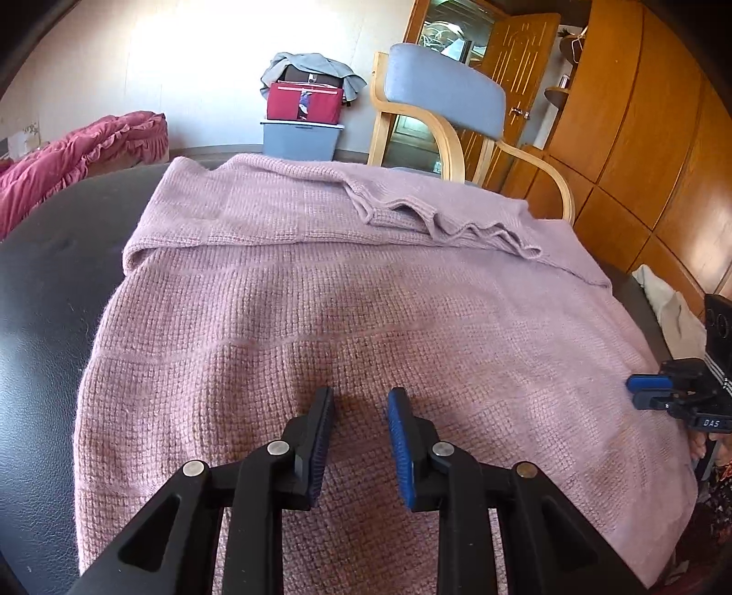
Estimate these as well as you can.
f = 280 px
Operator: Please tell me the depth of point (380, 102) as seen from the camera. Measure in inches. Reply in plain English.
Robot: The camera's distance to point (380, 102) comes out to 20.0 in.
Operator: Tell me the distance from the camera to point (261, 337). Measure in inches. Reply in plain English.
Robot: By my estimate, point (261, 337) is 4.9 in from the camera.
Operator: distance from point (276, 392) to point (323, 363) in inches? Reply in plain English.
Robot: The estimated distance from point (323, 363) to point (276, 392) is 1.0 in.
Operator: What depth does the camera see point (276, 392) at in inches? Reply in plain English.
Robot: Along the camera's viewing axis, point (276, 392) is 4.2 in out.
Operator: Check whether the distance from the camera to point (349, 128) is below 36 in.
Robot: No.
Operator: i need the depth for point (191, 250)
Measure in inches. Reply in plain English.
Robot: In camera coordinates, point (191, 250) has a depth of 5.8 in.
Operator: Quick sanity check: point (529, 171) more than 30 in out from the camera?
Robot: Yes.
